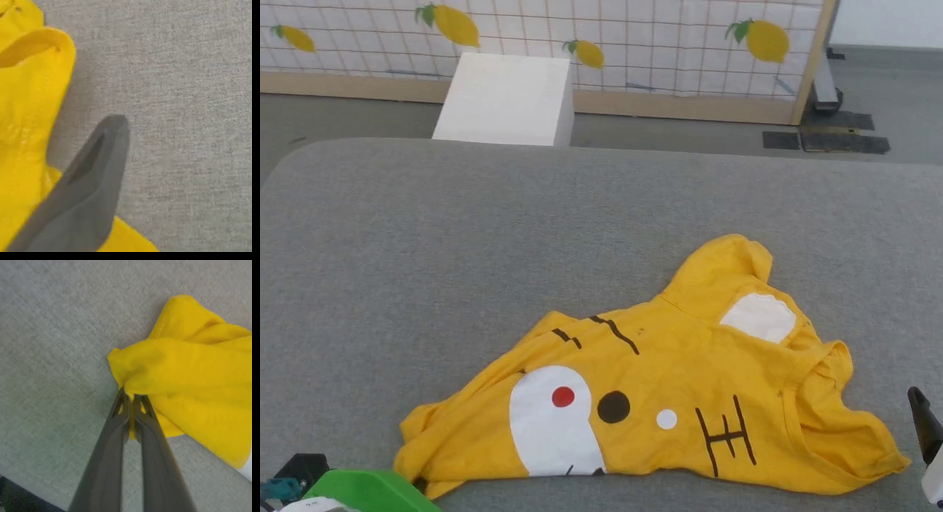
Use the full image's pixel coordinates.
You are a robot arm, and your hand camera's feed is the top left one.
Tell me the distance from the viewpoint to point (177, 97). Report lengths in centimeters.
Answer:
16.9 cm
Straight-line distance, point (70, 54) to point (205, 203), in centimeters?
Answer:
7.7 cm
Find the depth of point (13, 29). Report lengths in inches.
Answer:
7.5 in
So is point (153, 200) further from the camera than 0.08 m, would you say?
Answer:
Yes
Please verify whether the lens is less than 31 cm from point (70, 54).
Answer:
Yes
